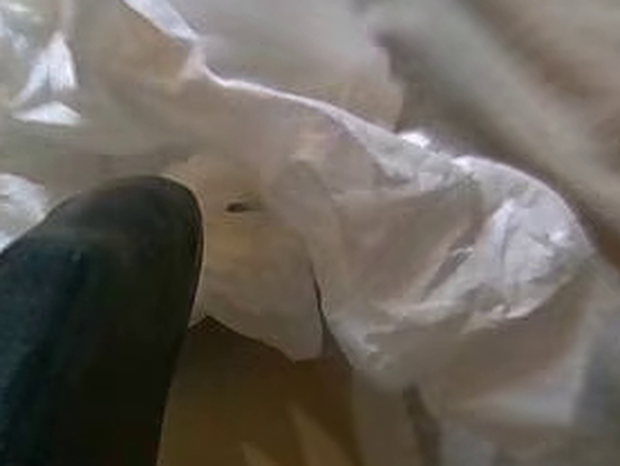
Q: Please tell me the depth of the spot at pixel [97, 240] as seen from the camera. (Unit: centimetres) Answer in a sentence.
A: The camera is separated from the spot at pixel [97, 240] by 7.7 cm.
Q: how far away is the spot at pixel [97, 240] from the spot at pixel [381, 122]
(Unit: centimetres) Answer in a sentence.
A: The distance from the spot at pixel [381, 122] to the spot at pixel [97, 240] is 6.8 cm.
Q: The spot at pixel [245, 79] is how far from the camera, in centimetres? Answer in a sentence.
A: Looking through the camera, the spot at pixel [245, 79] is about 12.7 cm away.
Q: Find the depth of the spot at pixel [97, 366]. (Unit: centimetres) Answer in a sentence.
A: The spot at pixel [97, 366] lies at roughly 6.9 cm from the camera.
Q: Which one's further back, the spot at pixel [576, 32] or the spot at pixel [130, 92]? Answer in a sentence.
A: Depth comparison of the spot at pixel [576, 32] and the spot at pixel [130, 92]: the farther is the spot at pixel [576, 32].
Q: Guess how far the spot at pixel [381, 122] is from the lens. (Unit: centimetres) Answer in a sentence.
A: From where the picture was taken, the spot at pixel [381, 122] is about 13.6 cm away.
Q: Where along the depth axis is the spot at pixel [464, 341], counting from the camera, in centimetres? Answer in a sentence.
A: The distance from the camera to the spot at pixel [464, 341] is 10.8 cm.
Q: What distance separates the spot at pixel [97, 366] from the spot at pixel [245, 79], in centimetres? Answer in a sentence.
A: Taking depth into account, the spot at pixel [97, 366] and the spot at pixel [245, 79] are 6.7 cm apart.
